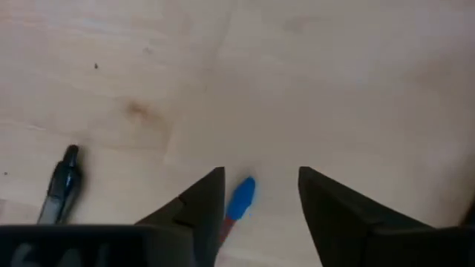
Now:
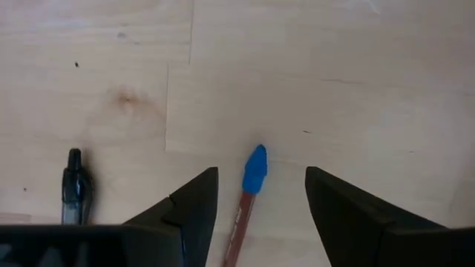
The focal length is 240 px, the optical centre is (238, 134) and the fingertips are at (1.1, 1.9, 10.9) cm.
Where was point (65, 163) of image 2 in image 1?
[61, 157]
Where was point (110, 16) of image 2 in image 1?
[140, 31]
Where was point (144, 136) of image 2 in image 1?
[145, 147]
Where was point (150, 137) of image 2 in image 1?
[151, 148]
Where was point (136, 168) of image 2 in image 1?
[130, 174]
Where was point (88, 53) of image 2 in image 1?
[110, 59]
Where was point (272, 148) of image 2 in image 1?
[260, 181]
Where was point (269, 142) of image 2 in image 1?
[258, 175]
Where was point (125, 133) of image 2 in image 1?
[128, 140]
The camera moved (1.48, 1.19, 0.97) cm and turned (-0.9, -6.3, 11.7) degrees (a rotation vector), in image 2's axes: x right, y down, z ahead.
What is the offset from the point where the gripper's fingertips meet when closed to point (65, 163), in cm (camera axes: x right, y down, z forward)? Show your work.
In image 1: (61, 157)
Lens distortion: small
Corrected for the turn = (61, 157) rotated by (0.9, 6.3, -11.7) degrees = (106, 182)
Disparity in x = 106 - 65 = 41 px
Pixels from centre = 106 - 238 = -132 px
Depth = (focal length · move right - pixels from centre · move ahead) / disparity = (240 · 1.48 - (-132) · 0.97) / 41 = (355.2 - (-128.04)) / 41 = 483.24 / 41 = 11.8 cm
Right of the camera = (x - centre x) · depth / focal length = (65 - 238) · 11.8 / 240 = -8.5 cm
Down from the camera = (y - centre y) · depth / focal length = (163 - 134) · 11.8 / 240 = 1.4 cm
Offset = (right, down, depth) - fingertips = (-8.5, 1.4, 11.8) - (1.1, 1.9, 10.9) = (-9.6, -0.5, 0.9) cm
Between the fingers? no
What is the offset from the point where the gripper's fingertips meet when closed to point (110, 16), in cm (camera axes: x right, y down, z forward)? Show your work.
In image 1: (140, 31)
Lens distortion: small
Corrected for the turn = (140, 31) rotated by (0.9, 6.3, -11.7) degrees = (151, 50)
Disparity in x = 151 - 110 = 41 px
Pixels from centre = 151 - 238 = -87 px
Depth = (focal length · move right - pixels from centre · move ahead) / disparity = (240 · 1.48 - (-87) · 0.97) / 41 = (355.2 - (-84.39)) / 41 = 439.59 / 41 = 10.7 cm
Right of the camera = (x - centre x) · depth / focal length = (110 - 238) · 10.7 / 240 = -5.7 cm
Down from the camera = (y - centre y) · depth / focal length = (16 - 134) · 10.7 / 240 = -5.3 cm
Offset = (right, down, depth) - fingertips = (-5.7, -5.3, 10.7) - (1.1, 1.9, 10.9) = (-6.8, -7.2, -0.2) cm
Between the fingers? no
